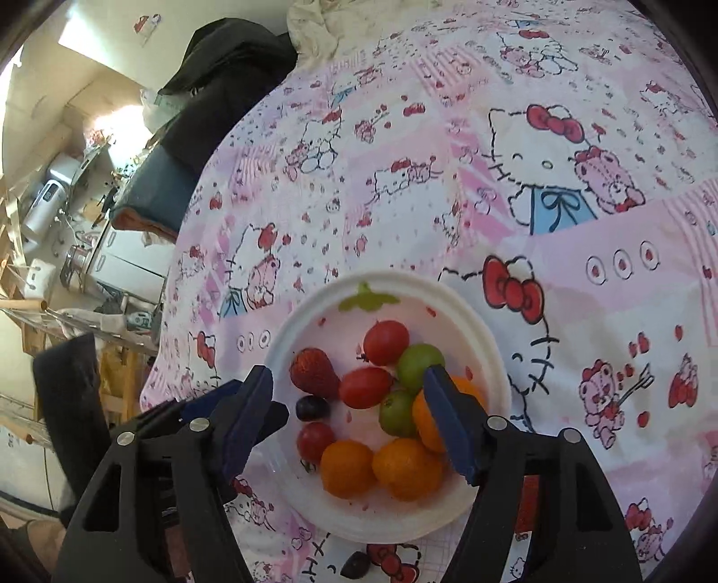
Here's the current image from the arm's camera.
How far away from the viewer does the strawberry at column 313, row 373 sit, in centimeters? Around 20.2 centimeters
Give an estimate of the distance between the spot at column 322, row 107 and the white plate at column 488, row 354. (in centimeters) Around 43.5 centimeters
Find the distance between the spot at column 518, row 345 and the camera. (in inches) Around 5.4 inches
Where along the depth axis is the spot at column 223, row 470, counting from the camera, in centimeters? Around 6.0 centimeters
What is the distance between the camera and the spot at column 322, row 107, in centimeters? Around 37.6 centimeters
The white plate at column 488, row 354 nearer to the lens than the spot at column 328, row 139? Yes
